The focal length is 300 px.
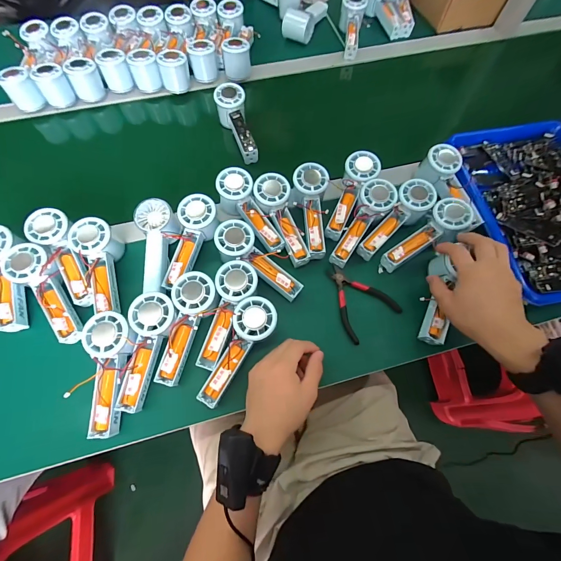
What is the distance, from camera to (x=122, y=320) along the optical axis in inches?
15.15

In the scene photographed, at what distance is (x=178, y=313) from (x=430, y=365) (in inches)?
39.23

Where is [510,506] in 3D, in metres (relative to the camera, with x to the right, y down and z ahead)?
(0.496, 0.488, 0.644)

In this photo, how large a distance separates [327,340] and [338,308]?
52 mm

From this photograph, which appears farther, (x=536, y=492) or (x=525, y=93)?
(x=525, y=93)

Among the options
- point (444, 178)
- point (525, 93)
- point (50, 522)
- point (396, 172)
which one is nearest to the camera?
point (444, 178)

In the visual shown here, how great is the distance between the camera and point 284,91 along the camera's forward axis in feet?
3.47

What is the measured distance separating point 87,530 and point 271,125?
4.675 ft

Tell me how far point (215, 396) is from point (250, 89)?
108.2 cm

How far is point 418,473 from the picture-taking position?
1.513 ft

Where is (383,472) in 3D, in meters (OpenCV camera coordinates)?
(0.163, 0.304, 0.473)

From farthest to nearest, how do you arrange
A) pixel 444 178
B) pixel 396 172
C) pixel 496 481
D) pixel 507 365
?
1. pixel 496 481
2. pixel 396 172
3. pixel 444 178
4. pixel 507 365

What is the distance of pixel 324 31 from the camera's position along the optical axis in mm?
752

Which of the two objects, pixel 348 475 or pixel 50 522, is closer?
pixel 348 475

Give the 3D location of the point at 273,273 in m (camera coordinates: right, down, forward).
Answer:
(-0.011, -0.011, 0.444)

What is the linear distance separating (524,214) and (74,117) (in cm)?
90.7

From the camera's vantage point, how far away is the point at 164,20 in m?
0.66

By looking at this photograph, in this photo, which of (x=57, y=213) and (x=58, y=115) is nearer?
(x=57, y=213)

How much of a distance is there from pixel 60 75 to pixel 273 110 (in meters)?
0.70

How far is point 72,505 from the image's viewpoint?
33.63 inches

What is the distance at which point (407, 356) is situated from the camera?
429 millimetres

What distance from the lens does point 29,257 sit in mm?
413

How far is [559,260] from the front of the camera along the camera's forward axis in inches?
17.82
